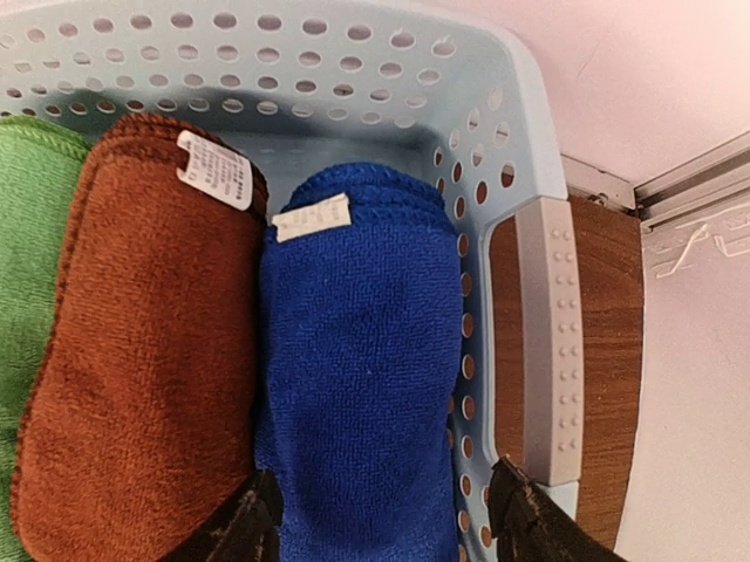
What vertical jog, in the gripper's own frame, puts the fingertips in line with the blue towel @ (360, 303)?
Up 39 millimeters
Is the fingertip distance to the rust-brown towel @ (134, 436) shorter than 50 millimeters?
No
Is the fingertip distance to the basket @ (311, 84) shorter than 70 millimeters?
No
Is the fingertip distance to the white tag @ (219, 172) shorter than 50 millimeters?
No
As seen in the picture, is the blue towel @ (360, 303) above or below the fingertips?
Above
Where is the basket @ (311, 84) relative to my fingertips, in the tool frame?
Left 29 millimeters, up 100 millimeters and forward 98 millimeters
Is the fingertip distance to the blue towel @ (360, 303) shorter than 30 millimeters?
No
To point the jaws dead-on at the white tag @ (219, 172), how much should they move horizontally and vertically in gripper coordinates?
Left 48 millimeters and up 73 millimeters
